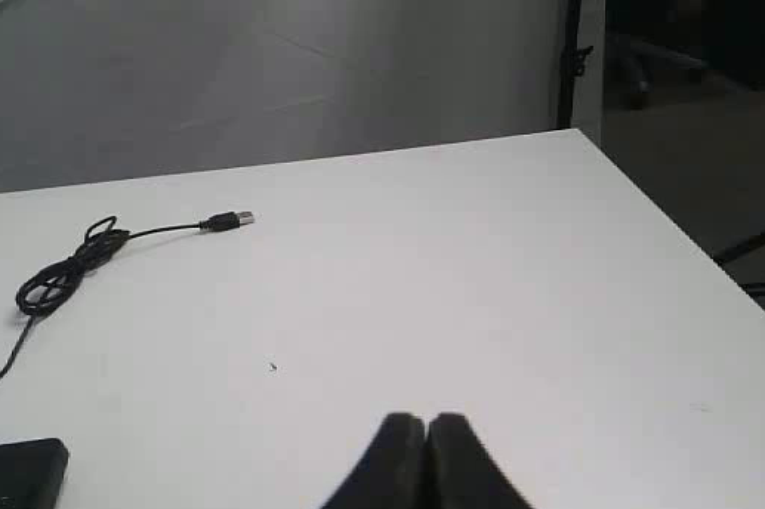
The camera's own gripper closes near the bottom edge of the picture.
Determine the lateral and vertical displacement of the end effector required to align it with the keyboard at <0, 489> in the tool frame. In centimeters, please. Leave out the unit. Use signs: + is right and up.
-18.3, -11.8
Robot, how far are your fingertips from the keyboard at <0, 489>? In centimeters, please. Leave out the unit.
28.1
